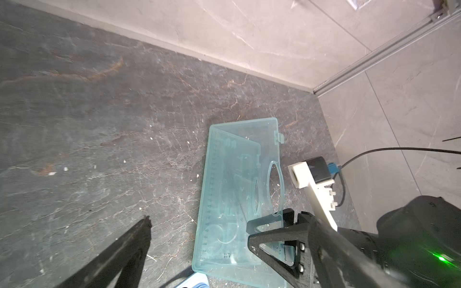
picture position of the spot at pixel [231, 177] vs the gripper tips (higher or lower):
Higher.
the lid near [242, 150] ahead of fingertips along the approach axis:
0.291 m.
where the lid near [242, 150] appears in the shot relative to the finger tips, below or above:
Above.
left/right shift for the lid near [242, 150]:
0.032 m right.
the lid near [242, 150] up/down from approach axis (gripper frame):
0.124 m down.
